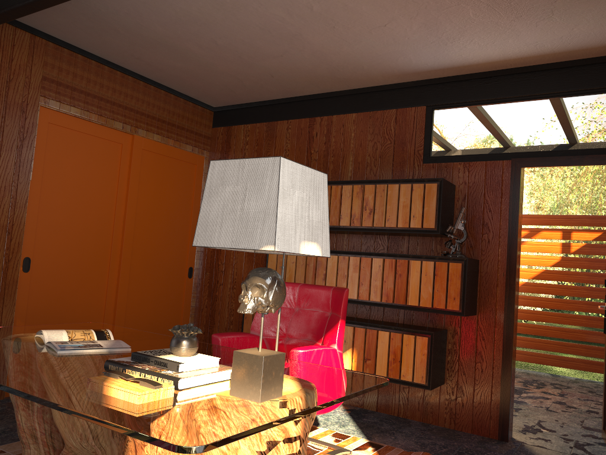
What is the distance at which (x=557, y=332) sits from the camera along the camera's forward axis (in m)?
6.32

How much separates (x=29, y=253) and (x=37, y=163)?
0.65 m

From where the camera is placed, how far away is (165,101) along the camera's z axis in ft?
15.6

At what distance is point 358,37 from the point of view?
343 centimetres

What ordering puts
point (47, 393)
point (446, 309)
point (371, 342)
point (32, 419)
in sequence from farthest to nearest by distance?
point (371, 342) > point (446, 309) > point (32, 419) > point (47, 393)

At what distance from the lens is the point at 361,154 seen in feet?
14.2

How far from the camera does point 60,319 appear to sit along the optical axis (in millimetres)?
3984

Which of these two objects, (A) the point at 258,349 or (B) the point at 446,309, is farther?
(B) the point at 446,309

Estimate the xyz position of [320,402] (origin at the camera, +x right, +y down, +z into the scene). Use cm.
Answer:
(6, 55, 165)

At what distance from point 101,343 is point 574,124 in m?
3.20

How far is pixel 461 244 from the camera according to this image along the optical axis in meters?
3.62

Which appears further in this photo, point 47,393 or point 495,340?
point 495,340

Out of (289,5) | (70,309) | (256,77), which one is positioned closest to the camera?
(289,5)

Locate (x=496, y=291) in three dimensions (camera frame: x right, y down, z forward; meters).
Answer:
(1.35, 0.44, 3.65)

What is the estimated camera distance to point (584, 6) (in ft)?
9.32

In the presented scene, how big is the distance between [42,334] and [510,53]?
3.23m

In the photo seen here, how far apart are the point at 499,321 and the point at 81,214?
10.6ft

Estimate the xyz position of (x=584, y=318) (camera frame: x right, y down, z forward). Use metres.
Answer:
(3.32, 1.07, 6.18)

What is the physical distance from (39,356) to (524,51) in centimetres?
329

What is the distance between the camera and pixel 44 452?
7.05 ft

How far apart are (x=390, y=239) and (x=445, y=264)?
0.65 meters

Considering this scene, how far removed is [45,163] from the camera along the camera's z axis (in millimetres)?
3854
